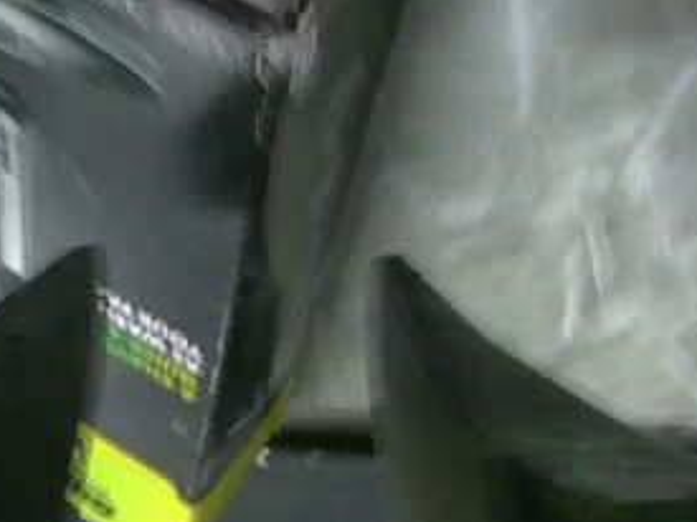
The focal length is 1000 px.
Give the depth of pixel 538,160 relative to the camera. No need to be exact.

Somewhere near 7 in.

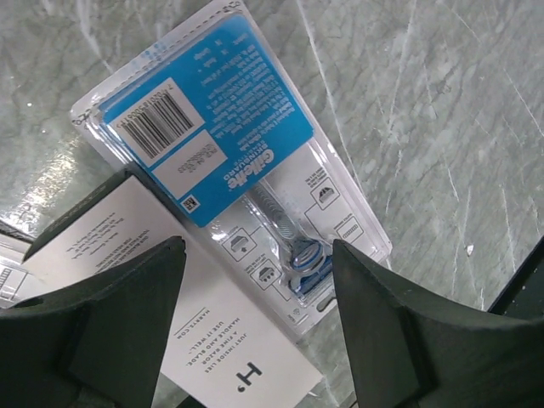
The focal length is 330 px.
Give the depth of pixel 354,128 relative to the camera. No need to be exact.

Somewhere near 8 in.

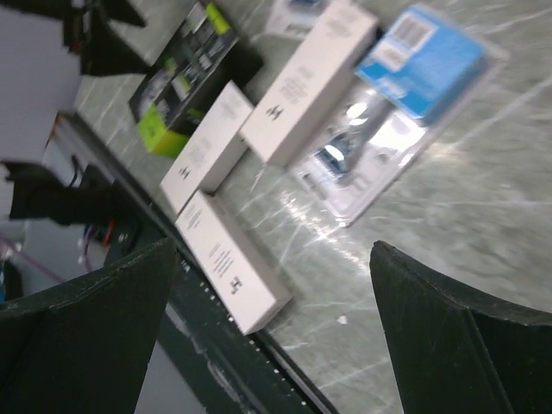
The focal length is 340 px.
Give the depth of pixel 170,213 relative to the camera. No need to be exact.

Somewhere near 19 in.

